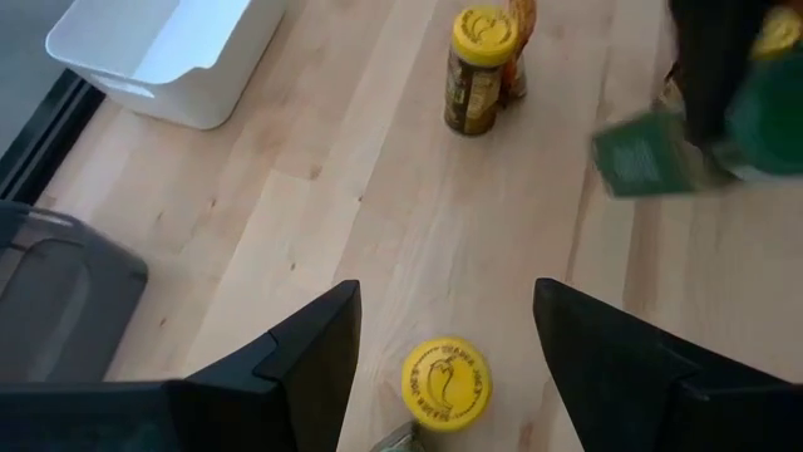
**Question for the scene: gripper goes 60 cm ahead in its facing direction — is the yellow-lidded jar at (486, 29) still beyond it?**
No.

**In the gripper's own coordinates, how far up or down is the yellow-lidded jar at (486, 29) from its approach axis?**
You'd move 9.2 cm up.

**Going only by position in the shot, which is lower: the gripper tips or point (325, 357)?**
In the shot, point (325, 357) appears lower than the gripper tips.

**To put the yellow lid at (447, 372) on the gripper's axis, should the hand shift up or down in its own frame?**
Move the gripper down.

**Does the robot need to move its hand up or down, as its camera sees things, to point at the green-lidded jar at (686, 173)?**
It's up.

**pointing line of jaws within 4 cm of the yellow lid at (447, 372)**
No.

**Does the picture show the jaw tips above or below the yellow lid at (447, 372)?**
In the picture, the jaw tips are above the yellow lid at (447, 372).

